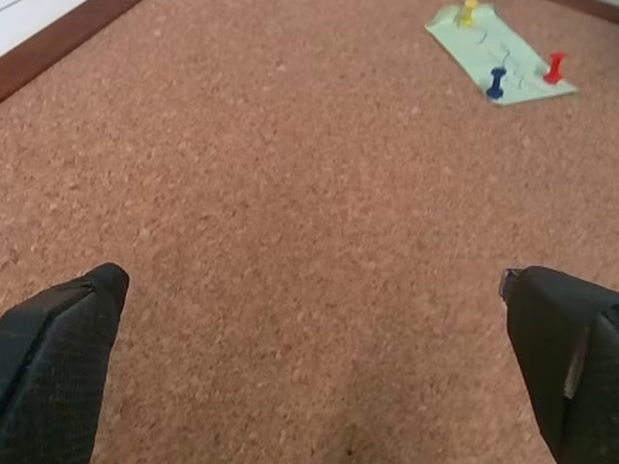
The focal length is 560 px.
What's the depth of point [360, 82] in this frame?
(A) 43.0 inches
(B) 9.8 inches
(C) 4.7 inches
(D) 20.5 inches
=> (B) 9.8 inches
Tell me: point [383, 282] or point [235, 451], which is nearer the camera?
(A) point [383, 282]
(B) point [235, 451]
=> (B) point [235, 451]
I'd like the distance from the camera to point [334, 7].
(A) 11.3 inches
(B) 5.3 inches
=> (A) 11.3 inches
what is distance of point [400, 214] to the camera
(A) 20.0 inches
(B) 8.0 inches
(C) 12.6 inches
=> (B) 8.0 inches
